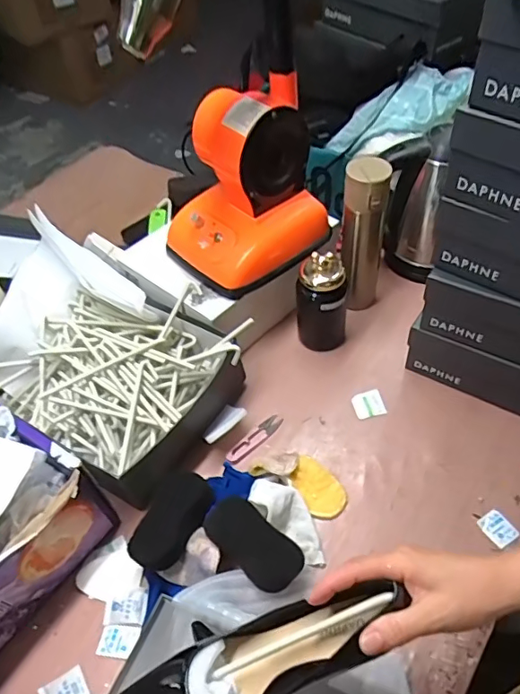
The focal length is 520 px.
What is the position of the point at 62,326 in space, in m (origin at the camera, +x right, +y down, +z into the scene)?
(-0.292, -0.024, 0.814)

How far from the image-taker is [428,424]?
740mm

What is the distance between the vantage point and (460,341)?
704mm

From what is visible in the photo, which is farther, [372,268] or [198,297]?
[372,268]

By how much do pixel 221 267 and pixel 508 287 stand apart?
1.255 ft

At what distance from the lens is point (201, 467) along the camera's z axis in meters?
0.712

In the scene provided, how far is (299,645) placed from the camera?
1.238ft

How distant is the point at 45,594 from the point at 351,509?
1.289 ft

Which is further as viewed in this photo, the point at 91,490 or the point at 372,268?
the point at 372,268

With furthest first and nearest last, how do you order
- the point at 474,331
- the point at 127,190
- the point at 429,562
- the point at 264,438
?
the point at 127,190
the point at 264,438
the point at 474,331
the point at 429,562

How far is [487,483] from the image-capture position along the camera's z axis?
0.660 metres

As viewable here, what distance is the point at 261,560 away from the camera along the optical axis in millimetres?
588

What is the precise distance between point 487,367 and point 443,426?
10.4 cm

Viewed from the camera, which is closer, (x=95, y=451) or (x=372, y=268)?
(x=95, y=451)

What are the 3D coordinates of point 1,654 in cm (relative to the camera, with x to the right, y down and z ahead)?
(-29.9, 35.6, 57.7)

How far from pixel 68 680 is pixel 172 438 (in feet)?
0.999

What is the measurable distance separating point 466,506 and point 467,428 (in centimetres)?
12.7

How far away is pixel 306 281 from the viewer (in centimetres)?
76.0

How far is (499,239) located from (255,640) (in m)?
0.485

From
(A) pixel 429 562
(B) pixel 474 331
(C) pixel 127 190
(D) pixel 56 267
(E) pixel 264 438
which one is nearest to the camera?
(A) pixel 429 562

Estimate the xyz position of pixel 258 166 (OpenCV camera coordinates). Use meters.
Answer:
(0.002, -0.234, 0.741)

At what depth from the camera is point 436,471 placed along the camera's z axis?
2.243ft

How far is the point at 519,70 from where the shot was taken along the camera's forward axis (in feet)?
1.553
